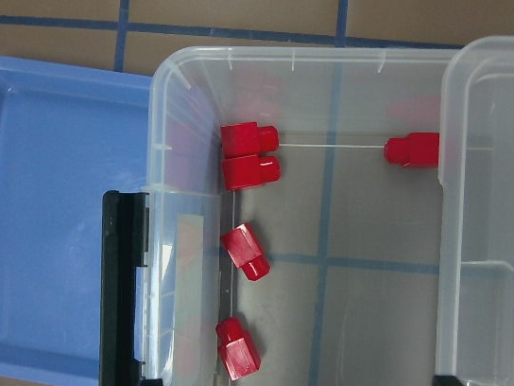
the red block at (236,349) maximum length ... 57mm.
